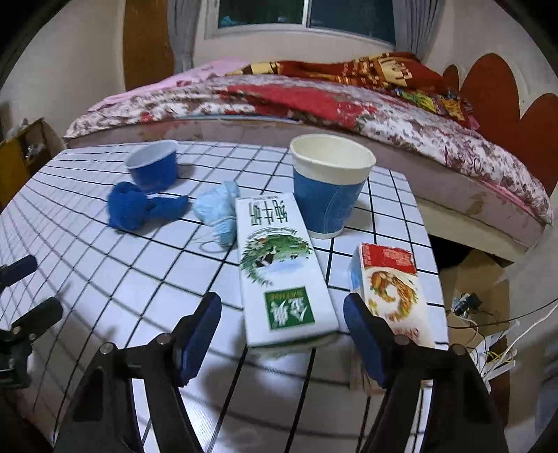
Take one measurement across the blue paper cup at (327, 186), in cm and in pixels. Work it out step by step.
True span: about 5.9 cm
Opposite edges: (293, 170), (356, 200)
Span in pixels = sqrt((356 - 293)^2 + (200 - 170)^2) = 70 px
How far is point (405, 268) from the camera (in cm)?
14.3
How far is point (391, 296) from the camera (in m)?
0.125
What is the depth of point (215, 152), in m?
0.338
